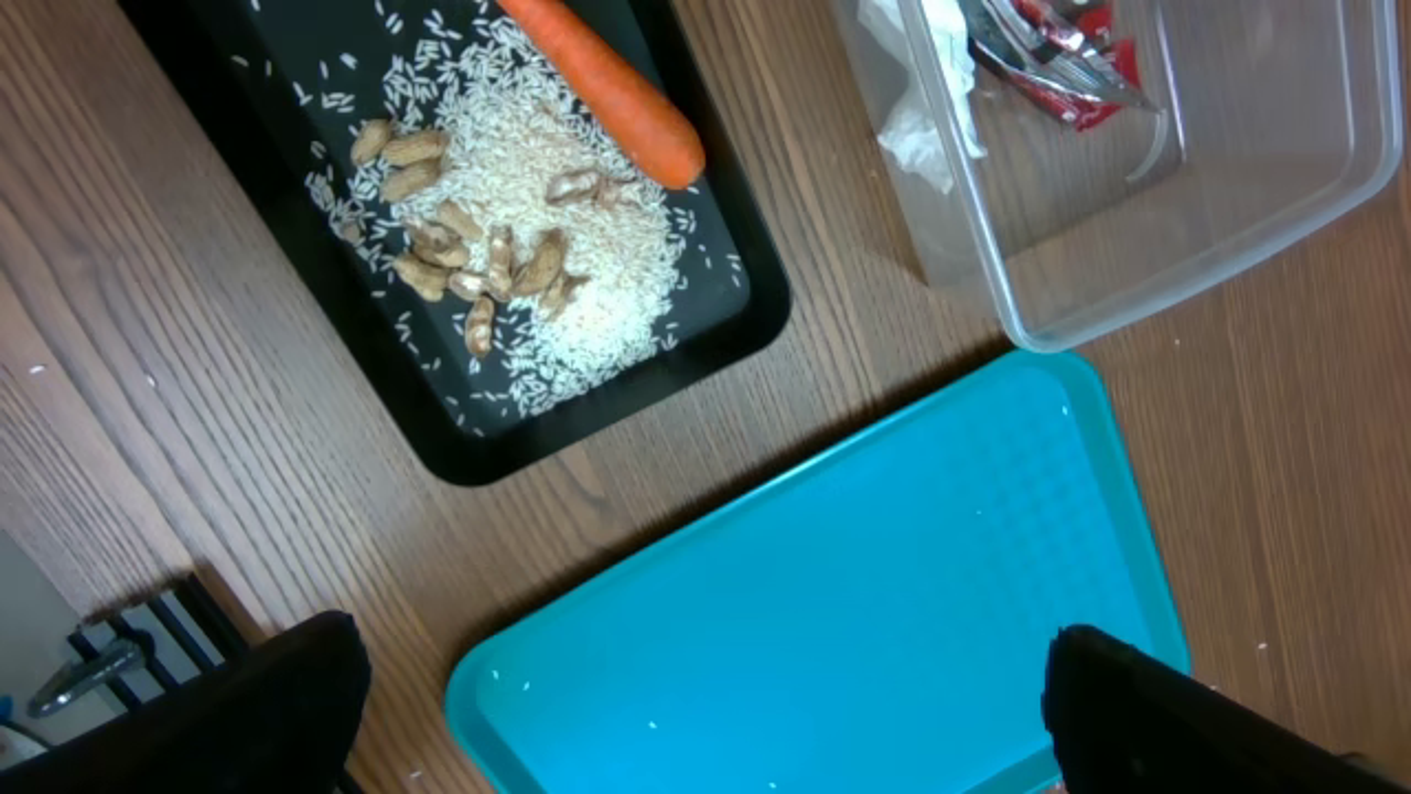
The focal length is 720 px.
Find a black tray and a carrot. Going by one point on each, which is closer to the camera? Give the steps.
Black tray: pixel (477, 442), depth ≈ 36.0 cm
Carrot: pixel (644, 122), depth ≈ 31.0 cm
Compare the depths: 31.0 < 36.0
Closer: carrot
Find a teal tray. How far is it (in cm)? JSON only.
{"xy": [805, 651], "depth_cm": 43.2}
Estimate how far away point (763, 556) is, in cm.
40.8
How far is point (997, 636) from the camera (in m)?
0.454
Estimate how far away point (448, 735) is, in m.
0.408
